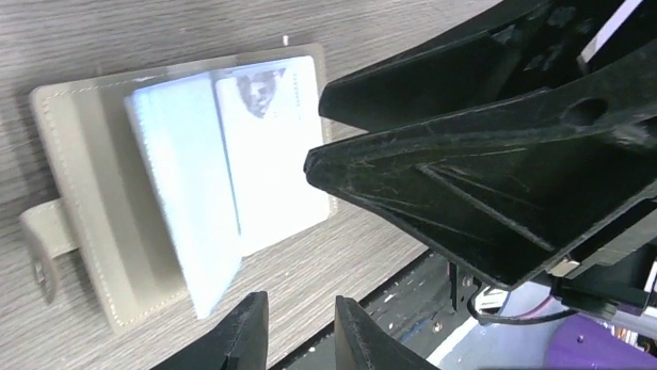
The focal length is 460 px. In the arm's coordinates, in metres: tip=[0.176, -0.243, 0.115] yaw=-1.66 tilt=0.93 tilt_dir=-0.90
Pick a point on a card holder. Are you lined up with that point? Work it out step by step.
Card holder: pixel (105, 221)
Where the gripper would land, going straight down: (191, 256)
Gap right in the picture ≈ -0.021 m
Gap up in the picture ≈ 0.013 m
Picture right, in the arm's axes = (cos(yaw), sin(yaw)) = (cos(-1.66), sin(-1.66)) = (-0.089, -0.996)
Picture up, in the arm's axes = (-sin(yaw), cos(yaw)) = (0.996, -0.089)
Move = gap right × picture right + gap up × picture up = -0.021 × (-0.089, -0.996) + 0.013 × (0.996, -0.089) = (0.015, 0.020) m
Goal = tip + move = (0.176, -0.243) + (0.015, 0.020) = (0.191, -0.223) m
Distance to move = √(0.015² + 0.020²) = 0.025 m
Lined up (within 0.02 m)? 0.025 ≥ 0.02, so no
